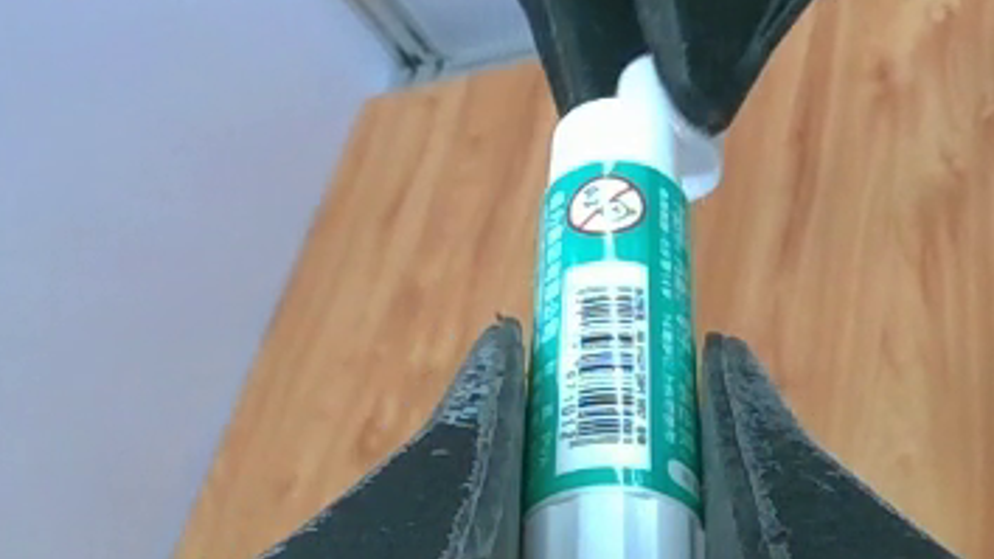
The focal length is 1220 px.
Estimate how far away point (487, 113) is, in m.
1.02
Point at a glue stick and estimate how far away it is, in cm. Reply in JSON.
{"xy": [616, 456], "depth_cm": 10.4}
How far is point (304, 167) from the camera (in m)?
1.05
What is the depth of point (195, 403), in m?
0.91
